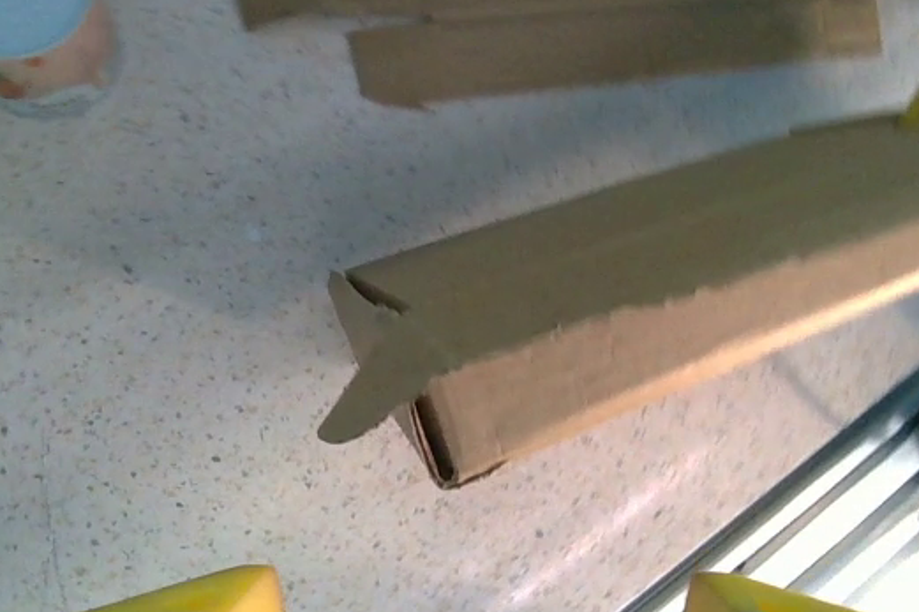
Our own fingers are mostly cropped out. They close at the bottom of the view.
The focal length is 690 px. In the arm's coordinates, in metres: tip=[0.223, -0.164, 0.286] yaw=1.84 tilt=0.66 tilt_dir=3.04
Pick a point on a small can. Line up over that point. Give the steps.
Small can: pixel (7, 4)
Going straight down, the gripper lands at: (339, 490)
Offset right in the image: about -0.148 m
Offset up in the image: about 0.205 m
Image right, in the arm's axes = (cos(yaw), sin(yaw)) = (cos(1.84), sin(1.84)) = (-0.266, 0.964)
Image up, in the arm's axes = (-sin(yaw), cos(yaw)) = (-0.964, -0.266)
Move = offset right * image right + offset up * image up = -0.148 * (-0.266, 0.964) + 0.205 * (-0.964, -0.266) = (-0.158, -0.197) m
New position = tip + move = (0.223, -0.164) + (-0.158, -0.197) = (0.065, -0.361) m
Distance to move = sqrt((-0.158)^2 + (-0.197)^2) = 0.253 m
Lined up to begin with (within 0.02 m)? 0.253 >= 0.02, so no
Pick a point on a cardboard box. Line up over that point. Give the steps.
Cardboard box: pixel (510, 11)
Going straight down, the gripper lands at: (339, 490)
Offset right in the image: about 0.090 m
Offset up in the image: about 0.277 m
Image right, in the arm's axes = (cos(yaw), sin(yaw)) = (cos(1.84), sin(1.84)) = (-0.266, 0.964)
Image up, in the arm's axes = (-sin(yaw), cos(yaw)) = (-0.964, -0.266)
Move = offset right * image right + offset up * image up = 0.090 * (-0.266, 0.964) + 0.277 * (-0.964, -0.266) = (-0.291, 0.013) m
New position = tip + move = (0.223, -0.164) + (-0.291, 0.013) = (-0.068, -0.151) m
Distance to move = sqrt((-0.291)^2 + 0.013^2) = 0.291 m
Lined up to begin with (within 0.02 m)? 0.291 >= 0.02, so no
